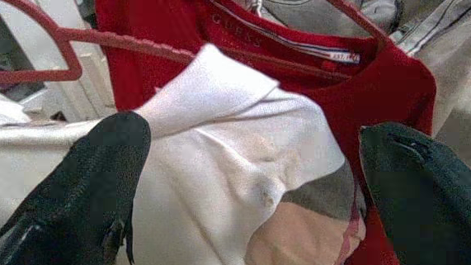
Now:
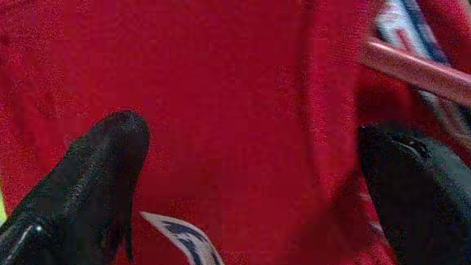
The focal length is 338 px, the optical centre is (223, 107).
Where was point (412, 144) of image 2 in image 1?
on the gripper
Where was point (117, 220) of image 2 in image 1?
on the gripper
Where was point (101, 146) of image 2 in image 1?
on the gripper
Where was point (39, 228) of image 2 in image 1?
on the gripper
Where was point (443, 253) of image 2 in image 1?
on the gripper
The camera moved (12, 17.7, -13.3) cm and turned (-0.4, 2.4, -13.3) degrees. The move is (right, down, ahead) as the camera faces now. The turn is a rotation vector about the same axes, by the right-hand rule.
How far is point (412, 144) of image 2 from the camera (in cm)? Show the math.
Same point in image 1: it moves with the camera, so can't triangulate
Depth by eye ≈ 7.8 cm
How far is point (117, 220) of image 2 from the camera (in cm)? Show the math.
Same point in image 1: it moves with the camera, so can't triangulate
Depth by eye ≈ 7.6 cm
